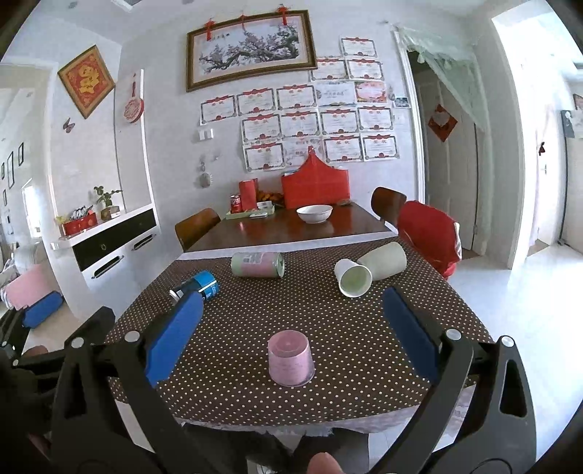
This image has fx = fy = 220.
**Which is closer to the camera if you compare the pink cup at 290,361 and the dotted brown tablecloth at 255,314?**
pink cup

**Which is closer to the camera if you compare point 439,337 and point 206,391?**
point 439,337

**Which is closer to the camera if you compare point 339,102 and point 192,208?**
point 339,102

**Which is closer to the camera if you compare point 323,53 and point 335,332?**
point 335,332

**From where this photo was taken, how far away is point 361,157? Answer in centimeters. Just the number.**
152.3

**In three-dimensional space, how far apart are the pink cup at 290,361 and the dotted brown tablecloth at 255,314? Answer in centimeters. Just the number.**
21.3

